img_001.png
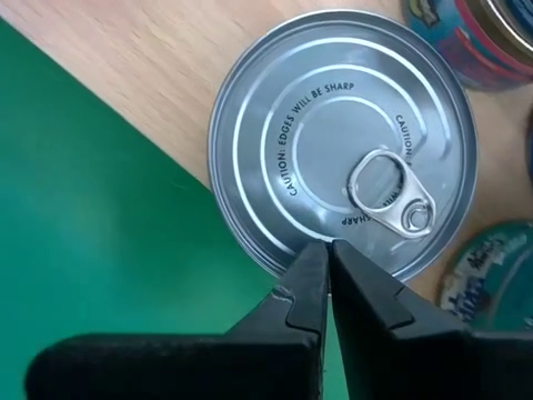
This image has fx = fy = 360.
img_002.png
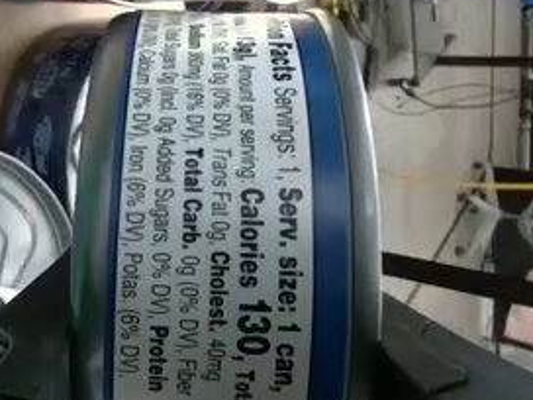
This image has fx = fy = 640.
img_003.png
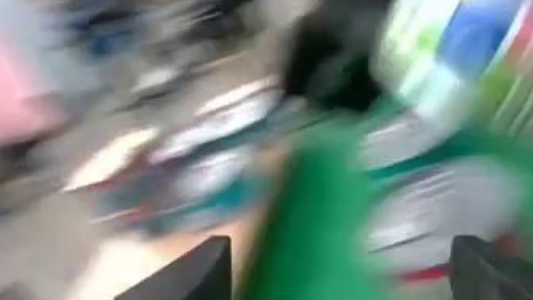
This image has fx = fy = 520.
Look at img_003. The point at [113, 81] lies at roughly 4472 millimetres from the camera.
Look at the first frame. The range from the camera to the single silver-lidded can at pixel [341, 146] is 105 millimetres.
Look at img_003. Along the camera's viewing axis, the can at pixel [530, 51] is 103 millimetres out.
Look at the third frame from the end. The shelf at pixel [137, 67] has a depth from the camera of 129 millimetres.
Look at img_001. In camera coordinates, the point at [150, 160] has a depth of 175 millimetres.
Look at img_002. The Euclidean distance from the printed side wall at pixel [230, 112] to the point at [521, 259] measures 5207 millimetres.
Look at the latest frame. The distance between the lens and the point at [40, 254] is 3366 millimetres.
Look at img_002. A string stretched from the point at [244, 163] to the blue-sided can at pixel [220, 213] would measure 7 millimetres.
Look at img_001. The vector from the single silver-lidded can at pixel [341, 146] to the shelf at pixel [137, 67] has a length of 77 millimetres.
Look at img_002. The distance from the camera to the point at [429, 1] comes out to 3111 millimetres.
